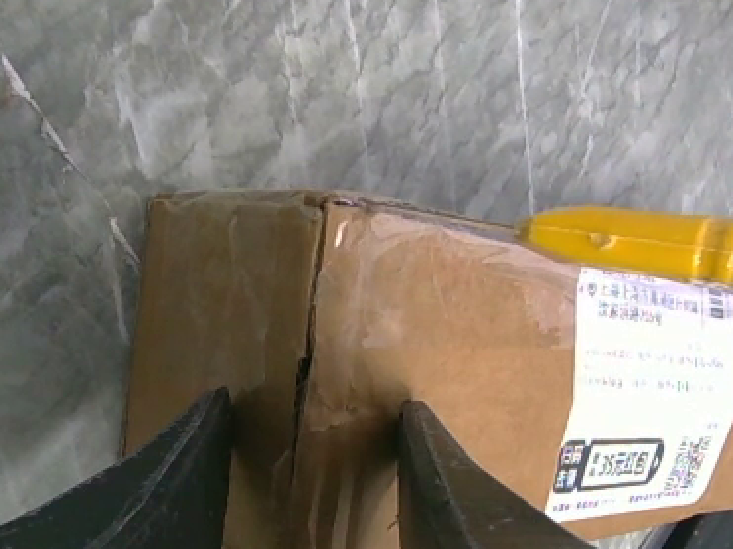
Range to point column 498, row 141? Measure in mm. Return JSON. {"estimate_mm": 267}
Point column 83, row 467 and point column 581, row 190: which of them is farther from the lens? Return JSON. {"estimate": "point column 581, row 190"}
Report the depth value at point column 161, row 58. Measure in mm. Return JSON. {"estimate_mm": 184}
Checking: how far is point column 546, row 208 from my camera right now? Measure in mm. Return JSON. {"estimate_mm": 288}
distance point column 83, row 467 and point column 498, row 141
Measure in mm. Return JSON. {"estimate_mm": 169}
Range to point column 492, row 463? Measure in mm. Return JSON. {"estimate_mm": 164}
Could you check if point column 619, row 311 is closer to the camera than 140mm? Return JSON. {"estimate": false}
I'd like to know the distance between point column 546, row 208 and point column 581, row 190. Measure in mm. Return JSON. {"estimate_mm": 23}
